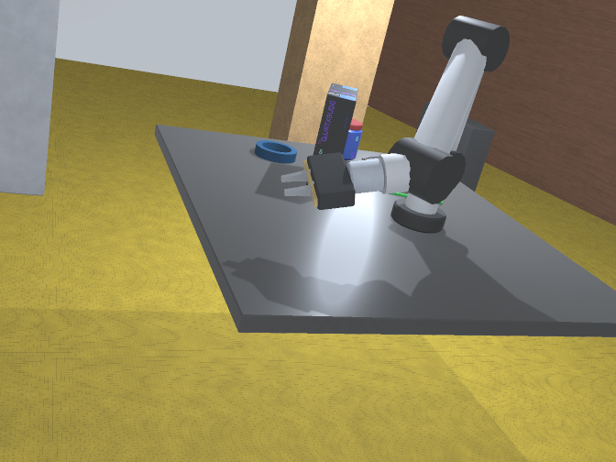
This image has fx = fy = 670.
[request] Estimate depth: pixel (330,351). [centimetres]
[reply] ~233 centimetres
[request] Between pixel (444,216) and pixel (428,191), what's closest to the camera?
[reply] pixel (428,191)
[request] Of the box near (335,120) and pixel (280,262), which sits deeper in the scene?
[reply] the box near (335,120)
